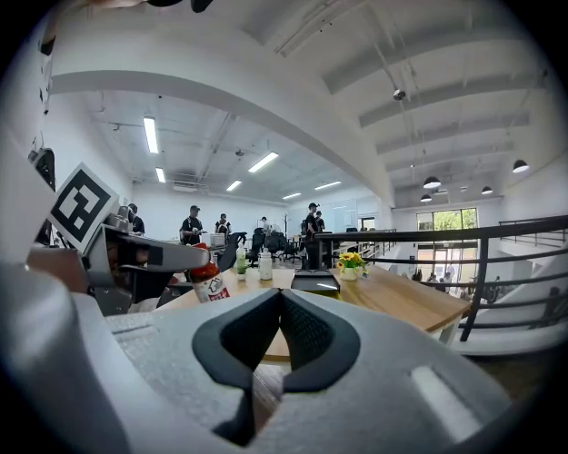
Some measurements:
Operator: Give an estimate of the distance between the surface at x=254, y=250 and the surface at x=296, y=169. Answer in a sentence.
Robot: Taking depth into account, the surface at x=254, y=250 and the surface at x=296, y=169 are 11.2ft apart.
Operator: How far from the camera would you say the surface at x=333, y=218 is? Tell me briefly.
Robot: The camera is separated from the surface at x=333, y=218 by 18.2ft.
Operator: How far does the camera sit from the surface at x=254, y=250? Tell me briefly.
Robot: The camera is separated from the surface at x=254, y=250 by 10.9ft.
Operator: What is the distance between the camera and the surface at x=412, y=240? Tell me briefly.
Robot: The scene depth at the surface at x=412, y=240 is 2.7ft.
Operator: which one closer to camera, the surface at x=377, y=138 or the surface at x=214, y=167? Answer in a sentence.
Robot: Of the surface at x=377, y=138 and the surface at x=214, y=167, the camera is closer to the surface at x=377, y=138.
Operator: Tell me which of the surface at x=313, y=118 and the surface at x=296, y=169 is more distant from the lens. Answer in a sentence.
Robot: Comparing how far the surface at x=313, y=118 and the surface at x=296, y=169 are from the camera, the farther is the surface at x=296, y=169.
